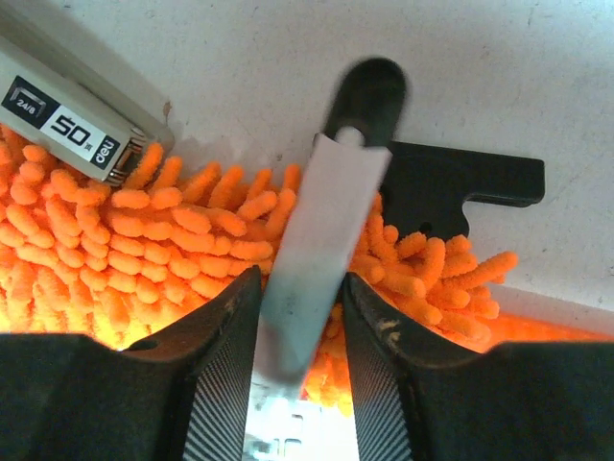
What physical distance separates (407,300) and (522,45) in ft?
0.391

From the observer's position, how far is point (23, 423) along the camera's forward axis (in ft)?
0.097

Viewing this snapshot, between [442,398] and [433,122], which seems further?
[433,122]

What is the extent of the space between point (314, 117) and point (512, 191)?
92 mm

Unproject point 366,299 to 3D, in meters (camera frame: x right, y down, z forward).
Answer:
(0.018, 0.019, 0.115)

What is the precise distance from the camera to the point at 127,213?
15.0 cm

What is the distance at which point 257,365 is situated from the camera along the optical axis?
141mm

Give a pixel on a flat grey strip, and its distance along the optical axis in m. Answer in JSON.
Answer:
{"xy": [307, 240], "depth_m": 0.135}

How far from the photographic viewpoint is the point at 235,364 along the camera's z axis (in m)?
0.097

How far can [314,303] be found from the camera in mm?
136

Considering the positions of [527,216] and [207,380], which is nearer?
[207,380]

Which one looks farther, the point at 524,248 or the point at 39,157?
the point at 524,248

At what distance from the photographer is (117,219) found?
0.145 meters

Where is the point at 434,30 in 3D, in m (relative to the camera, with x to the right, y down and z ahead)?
(0.055, -0.087, 0.161)

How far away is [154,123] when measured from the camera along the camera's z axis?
0.571ft

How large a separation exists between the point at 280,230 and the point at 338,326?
0.043 metres

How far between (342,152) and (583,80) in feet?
0.380

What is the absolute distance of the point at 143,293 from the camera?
148mm

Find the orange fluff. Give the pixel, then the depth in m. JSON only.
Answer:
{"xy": [106, 240], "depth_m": 0.145}
